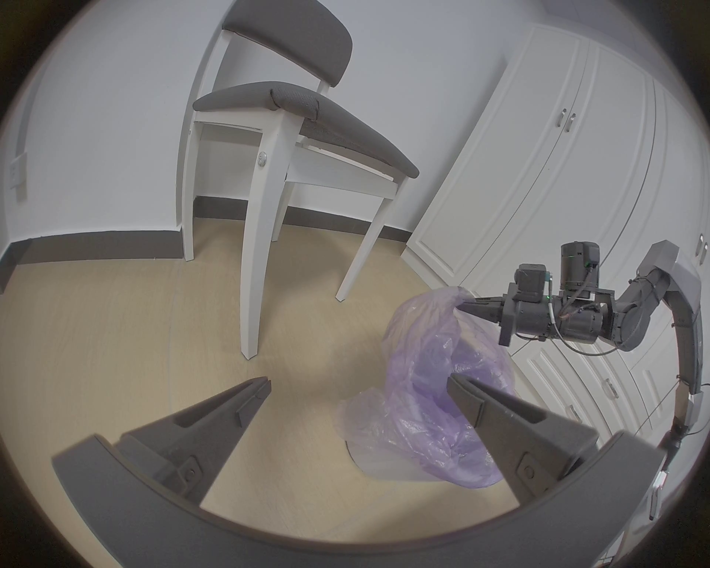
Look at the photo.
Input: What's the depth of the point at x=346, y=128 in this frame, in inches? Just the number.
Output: 6.3
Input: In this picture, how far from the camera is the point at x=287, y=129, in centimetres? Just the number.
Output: 13.9
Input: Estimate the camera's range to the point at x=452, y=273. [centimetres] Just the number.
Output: 87.8
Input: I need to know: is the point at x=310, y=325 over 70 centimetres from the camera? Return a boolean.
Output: False
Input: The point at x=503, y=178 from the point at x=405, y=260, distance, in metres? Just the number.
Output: 0.680
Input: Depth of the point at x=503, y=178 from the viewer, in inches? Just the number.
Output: 25.0
